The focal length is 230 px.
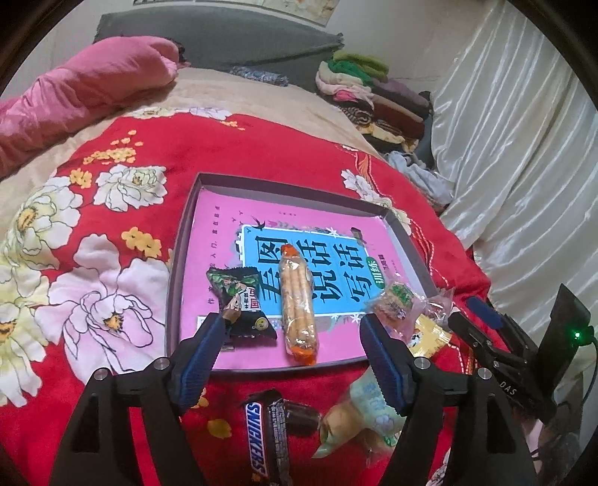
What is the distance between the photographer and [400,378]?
0.226ft

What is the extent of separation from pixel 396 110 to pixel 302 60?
0.876m

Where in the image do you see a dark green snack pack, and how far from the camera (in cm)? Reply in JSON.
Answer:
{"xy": [239, 295], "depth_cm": 17.2}

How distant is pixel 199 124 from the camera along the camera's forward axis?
0.403m

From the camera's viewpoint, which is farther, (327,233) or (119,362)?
(327,233)

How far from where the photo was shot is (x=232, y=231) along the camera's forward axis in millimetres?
253

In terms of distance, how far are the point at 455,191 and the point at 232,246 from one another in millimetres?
1662

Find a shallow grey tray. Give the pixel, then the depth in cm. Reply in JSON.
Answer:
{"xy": [284, 368], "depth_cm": 14.7}

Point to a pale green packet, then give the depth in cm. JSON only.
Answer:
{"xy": [368, 411], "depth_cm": 13.6}

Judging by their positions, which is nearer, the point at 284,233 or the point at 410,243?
the point at 284,233

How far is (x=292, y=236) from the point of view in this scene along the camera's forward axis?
281 millimetres

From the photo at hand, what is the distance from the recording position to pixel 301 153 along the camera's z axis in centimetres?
46.5

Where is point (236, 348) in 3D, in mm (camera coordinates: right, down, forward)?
(-47, 75, 173)

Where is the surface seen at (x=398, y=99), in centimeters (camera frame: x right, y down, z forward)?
(81.9, -123.1, 137.0)

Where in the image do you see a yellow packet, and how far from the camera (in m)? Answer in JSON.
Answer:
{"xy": [428, 335], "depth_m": 0.175}

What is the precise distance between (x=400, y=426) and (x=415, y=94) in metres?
2.140

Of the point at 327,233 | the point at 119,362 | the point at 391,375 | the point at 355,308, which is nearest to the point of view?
the point at 391,375

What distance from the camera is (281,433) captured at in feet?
0.395

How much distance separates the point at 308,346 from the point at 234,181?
0.722 feet

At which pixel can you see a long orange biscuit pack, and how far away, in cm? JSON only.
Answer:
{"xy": [297, 303], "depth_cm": 17.6}

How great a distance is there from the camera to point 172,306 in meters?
0.156

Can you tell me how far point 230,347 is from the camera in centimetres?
17.2
